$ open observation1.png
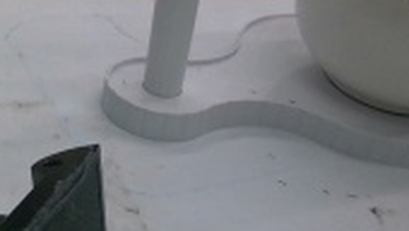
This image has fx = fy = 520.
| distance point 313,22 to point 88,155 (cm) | 22 |
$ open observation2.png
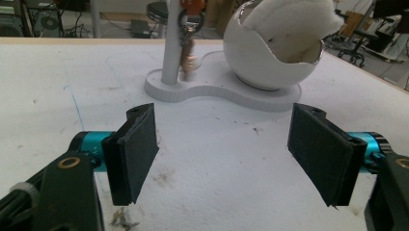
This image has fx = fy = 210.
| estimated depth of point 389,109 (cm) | 40 |
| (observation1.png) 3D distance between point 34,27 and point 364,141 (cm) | 21 |
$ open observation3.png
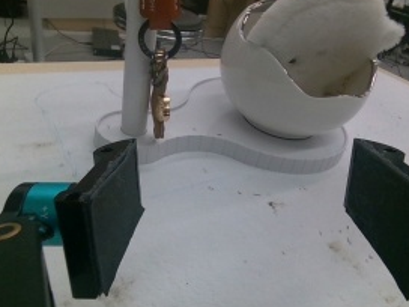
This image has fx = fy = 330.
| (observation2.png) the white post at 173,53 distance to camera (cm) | 24 |
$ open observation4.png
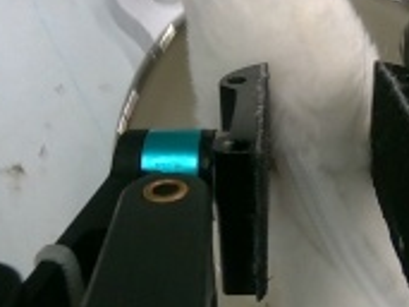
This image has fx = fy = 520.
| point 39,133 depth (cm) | 25 |
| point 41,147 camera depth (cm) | 25 |
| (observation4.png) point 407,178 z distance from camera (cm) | 9 |
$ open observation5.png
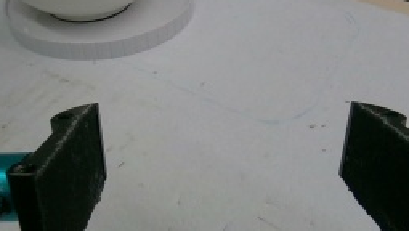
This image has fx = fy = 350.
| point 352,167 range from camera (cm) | 11 |
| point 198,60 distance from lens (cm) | 27 |
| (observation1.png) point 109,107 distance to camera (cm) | 27 |
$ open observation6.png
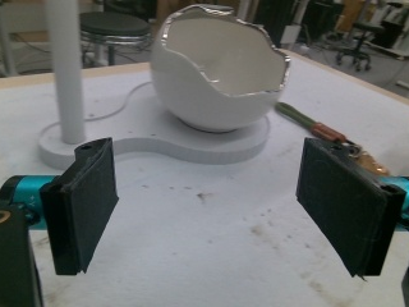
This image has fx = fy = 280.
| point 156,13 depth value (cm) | 272 |
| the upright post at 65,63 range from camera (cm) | 20 |
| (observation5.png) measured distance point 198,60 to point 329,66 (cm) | 10 |
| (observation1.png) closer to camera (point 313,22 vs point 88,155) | point 88,155 |
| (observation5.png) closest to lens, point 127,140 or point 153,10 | point 127,140 |
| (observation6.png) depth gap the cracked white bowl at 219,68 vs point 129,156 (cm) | 8 |
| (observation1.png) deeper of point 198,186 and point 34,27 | point 34,27 |
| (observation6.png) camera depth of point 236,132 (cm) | 30 |
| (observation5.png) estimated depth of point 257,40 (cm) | 29 |
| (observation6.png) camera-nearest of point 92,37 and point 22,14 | point 92,37 |
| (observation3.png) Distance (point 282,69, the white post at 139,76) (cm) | 11 |
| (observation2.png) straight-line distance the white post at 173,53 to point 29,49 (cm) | 20 |
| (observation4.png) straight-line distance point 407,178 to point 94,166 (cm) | 18 |
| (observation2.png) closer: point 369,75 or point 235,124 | point 235,124 |
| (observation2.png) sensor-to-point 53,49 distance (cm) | 29 |
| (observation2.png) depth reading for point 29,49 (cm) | 28 |
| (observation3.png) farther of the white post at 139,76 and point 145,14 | white post at 139,76 |
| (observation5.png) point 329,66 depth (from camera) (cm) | 27 |
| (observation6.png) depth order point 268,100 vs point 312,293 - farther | point 268,100 |
